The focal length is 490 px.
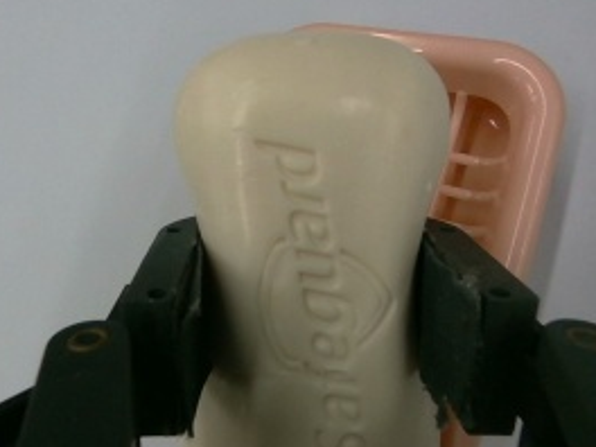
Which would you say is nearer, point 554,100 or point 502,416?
point 502,416

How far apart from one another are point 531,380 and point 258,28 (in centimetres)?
16.9

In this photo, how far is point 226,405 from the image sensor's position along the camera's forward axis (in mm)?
89

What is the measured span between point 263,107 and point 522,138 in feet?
0.262

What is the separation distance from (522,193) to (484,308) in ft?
0.211

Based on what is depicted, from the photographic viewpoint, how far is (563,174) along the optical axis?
15.2cm

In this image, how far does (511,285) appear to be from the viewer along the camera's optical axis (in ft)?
0.251

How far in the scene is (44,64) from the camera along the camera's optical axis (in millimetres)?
229

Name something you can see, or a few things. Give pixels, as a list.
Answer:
- pink soap dish [511, 141]

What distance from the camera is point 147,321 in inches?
2.82

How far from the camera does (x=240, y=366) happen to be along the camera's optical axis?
0.285 ft

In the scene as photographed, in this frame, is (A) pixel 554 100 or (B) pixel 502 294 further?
(A) pixel 554 100

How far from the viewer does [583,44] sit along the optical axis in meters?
0.160

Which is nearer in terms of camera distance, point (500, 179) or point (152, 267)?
point (152, 267)

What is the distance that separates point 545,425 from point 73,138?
8.13 inches

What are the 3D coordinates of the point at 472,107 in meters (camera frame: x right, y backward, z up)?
(0.054, -0.155, 0.036)

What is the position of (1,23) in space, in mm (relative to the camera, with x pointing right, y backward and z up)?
(-156, -245, 105)

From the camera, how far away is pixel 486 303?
0.072 meters
